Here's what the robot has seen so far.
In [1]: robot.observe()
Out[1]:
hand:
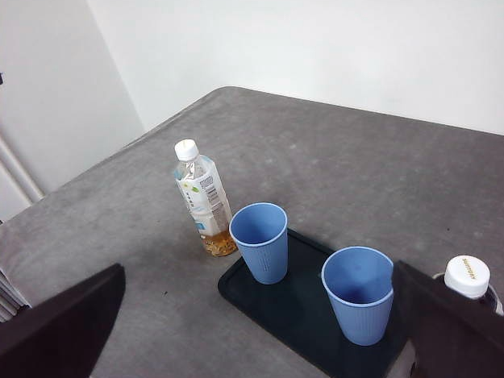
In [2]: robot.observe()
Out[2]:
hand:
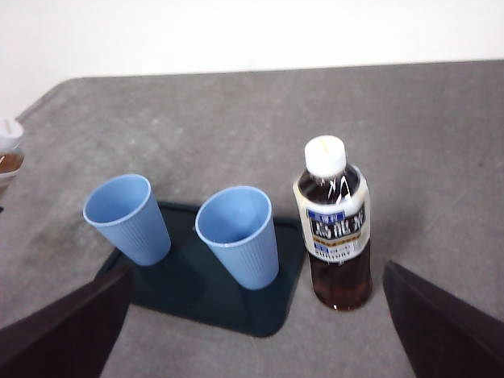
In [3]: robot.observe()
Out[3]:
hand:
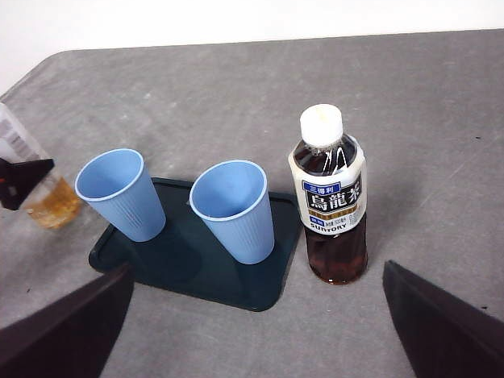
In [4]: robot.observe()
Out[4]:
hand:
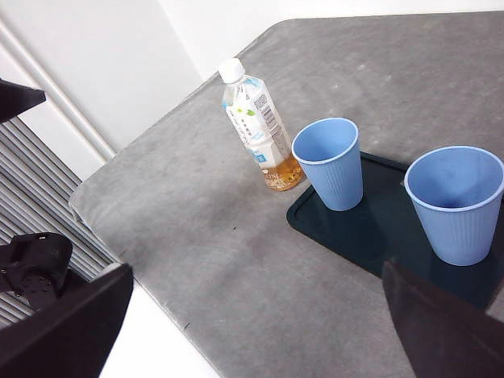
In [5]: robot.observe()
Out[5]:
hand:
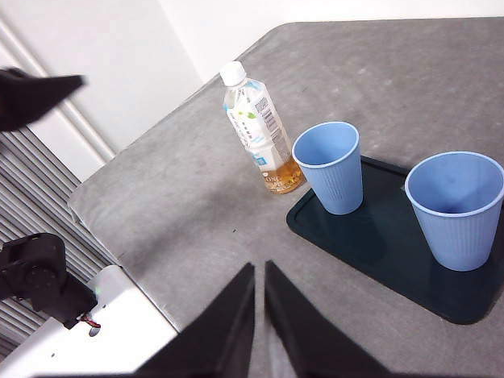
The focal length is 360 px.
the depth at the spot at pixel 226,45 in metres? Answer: 1.245 meters
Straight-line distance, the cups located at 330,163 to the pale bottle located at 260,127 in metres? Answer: 0.122 meters
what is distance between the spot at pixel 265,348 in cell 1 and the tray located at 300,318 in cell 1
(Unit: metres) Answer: 0.062 meters
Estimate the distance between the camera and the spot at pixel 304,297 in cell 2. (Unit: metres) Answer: 0.418 meters
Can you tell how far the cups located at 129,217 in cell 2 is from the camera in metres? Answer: 0.417 meters
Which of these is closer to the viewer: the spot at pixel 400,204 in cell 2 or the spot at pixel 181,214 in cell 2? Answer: the spot at pixel 400,204 in cell 2
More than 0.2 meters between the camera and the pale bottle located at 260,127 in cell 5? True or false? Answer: true
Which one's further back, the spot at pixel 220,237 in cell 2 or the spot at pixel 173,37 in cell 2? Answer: the spot at pixel 173,37 in cell 2
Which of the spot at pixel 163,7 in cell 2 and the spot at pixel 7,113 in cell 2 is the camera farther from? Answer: the spot at pixel 7,113 in cell 2
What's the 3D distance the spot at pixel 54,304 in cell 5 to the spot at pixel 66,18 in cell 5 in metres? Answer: 0.930 meters
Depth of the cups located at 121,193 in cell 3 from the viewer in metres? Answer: 0.408 meters
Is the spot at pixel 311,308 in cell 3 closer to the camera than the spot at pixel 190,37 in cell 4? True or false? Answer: true
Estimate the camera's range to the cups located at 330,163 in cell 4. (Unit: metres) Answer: 0.418 meters
